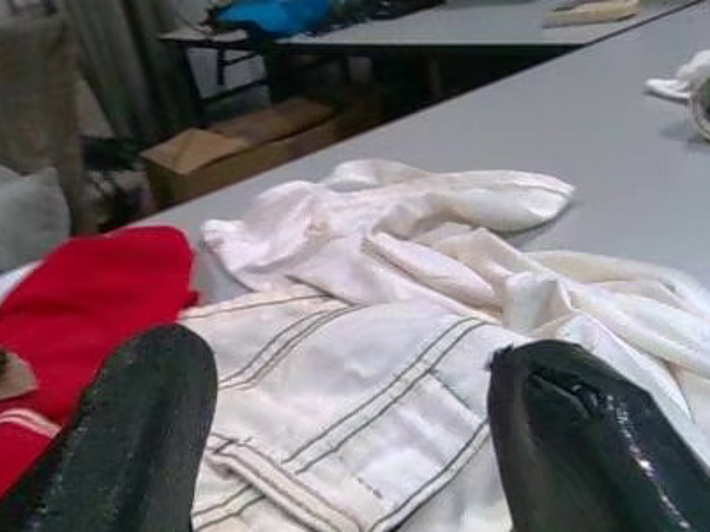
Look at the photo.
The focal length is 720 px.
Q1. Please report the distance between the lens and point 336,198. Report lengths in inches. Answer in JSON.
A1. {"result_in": 22.0}

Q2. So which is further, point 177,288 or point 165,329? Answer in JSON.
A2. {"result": "point 177,288"}

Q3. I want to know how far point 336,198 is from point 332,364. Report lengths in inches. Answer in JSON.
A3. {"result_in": 12.9}

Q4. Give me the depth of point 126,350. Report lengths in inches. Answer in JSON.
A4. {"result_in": 3.5}

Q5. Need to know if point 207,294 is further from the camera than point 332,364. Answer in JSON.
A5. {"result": true}

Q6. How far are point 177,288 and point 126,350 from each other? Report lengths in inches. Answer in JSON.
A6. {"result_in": 14.9}

